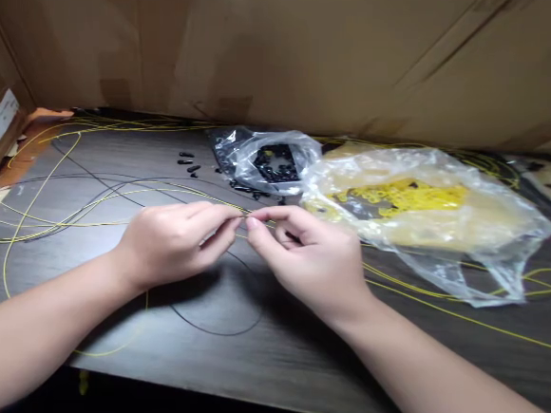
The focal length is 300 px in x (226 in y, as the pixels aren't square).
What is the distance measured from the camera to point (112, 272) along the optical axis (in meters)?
0.254

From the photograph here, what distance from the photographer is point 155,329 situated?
0.305 meters

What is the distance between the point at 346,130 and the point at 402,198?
0.166m

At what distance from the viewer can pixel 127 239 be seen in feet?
0.877

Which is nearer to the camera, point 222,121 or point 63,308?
point 63,308

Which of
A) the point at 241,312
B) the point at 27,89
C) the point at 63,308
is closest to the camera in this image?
the point at 63,308

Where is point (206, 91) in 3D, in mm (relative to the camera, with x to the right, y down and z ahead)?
(-100, -251, 466)

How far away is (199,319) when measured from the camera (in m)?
0.324

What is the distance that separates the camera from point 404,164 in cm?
50.6

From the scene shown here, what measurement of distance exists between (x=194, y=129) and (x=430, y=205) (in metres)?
0.370

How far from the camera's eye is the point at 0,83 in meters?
0.313

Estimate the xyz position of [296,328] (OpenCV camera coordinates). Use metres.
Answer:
(0.012, 0.154, 0.359)

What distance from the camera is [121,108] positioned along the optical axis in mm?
489

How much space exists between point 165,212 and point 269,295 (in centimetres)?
17.8

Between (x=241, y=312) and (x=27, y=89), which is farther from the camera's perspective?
(x=27, y=89)

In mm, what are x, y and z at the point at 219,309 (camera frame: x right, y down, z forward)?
(-59, 138, 338)

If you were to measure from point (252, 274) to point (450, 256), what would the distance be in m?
0.232

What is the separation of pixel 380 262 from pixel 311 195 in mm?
122

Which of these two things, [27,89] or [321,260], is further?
[27,89]

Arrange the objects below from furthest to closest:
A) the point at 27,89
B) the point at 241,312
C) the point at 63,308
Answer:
the point at 27,89
the point at 241,312
the point at 63,308

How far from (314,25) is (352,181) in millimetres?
276

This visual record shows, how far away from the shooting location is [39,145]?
15.73 inches

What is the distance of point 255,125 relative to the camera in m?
0.549
